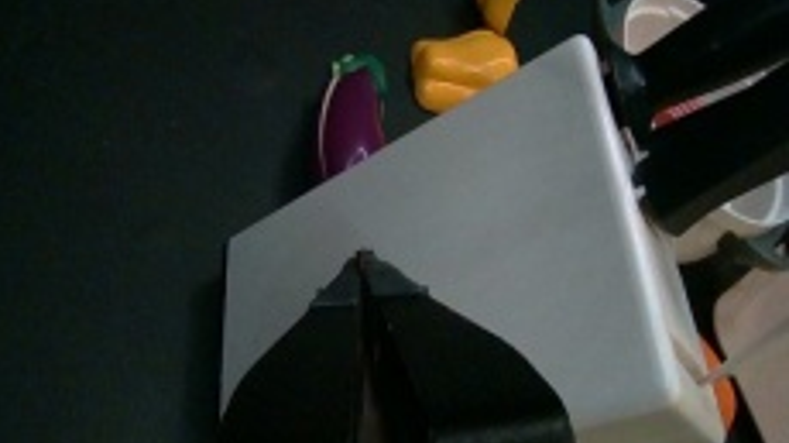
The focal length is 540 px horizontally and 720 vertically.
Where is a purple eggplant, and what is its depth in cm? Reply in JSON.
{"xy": [351, 111], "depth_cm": 23.7}
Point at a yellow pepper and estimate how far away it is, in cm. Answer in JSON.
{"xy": [461, 73], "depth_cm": 28.8}
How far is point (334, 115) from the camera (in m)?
0.237
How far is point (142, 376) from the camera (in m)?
0.203
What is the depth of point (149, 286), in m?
0.215
